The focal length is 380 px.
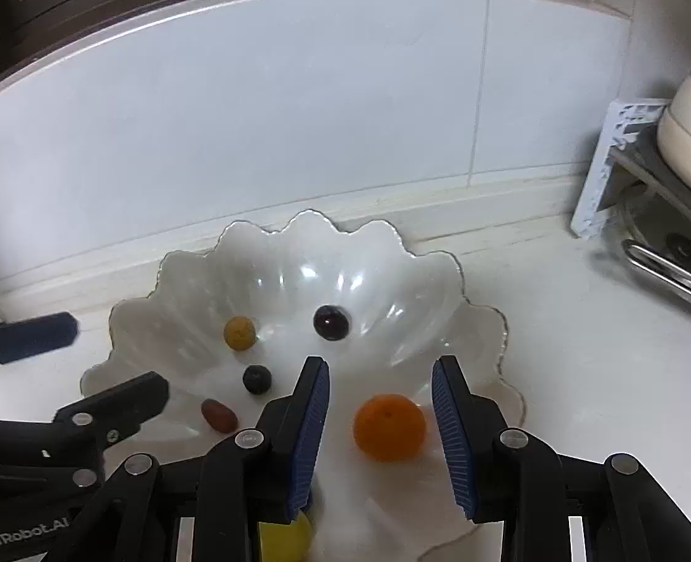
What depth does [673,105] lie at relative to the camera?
0.721ft

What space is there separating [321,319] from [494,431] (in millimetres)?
217

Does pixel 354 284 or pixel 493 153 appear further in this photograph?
pixel 493 153

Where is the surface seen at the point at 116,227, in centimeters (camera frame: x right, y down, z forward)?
(-21.9, -4.7, 31.5)

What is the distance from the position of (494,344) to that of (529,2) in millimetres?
282

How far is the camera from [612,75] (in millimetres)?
289

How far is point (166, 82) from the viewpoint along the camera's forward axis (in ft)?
0.777

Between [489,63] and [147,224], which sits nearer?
[489,63]

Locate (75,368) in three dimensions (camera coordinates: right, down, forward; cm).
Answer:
(-26.9, 8.9, 30.2)

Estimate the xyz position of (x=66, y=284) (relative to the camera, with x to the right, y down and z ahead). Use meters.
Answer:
(-0.297, 0.007, 0.326)

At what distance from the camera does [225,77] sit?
0.810 ft

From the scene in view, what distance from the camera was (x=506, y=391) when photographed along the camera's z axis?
0.199m

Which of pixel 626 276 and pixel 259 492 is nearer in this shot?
pixel 259 492

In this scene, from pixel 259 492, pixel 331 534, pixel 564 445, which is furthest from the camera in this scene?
pixel 564 445

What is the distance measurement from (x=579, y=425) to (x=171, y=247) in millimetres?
383

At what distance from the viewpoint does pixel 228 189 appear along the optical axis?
0.317m

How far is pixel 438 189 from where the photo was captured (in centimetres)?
36.4

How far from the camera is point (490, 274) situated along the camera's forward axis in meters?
0.347

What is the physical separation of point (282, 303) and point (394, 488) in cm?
17.3

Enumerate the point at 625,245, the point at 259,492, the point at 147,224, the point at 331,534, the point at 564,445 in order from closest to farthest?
1. the point at 259,492
2. the point at 331,534
3. the point at 564,445
4. the point at 625,245
5. the point at 147,224

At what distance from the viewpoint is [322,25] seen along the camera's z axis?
233 millimetres

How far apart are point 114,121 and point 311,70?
164 mm

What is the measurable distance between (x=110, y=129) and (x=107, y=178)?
0.150ft
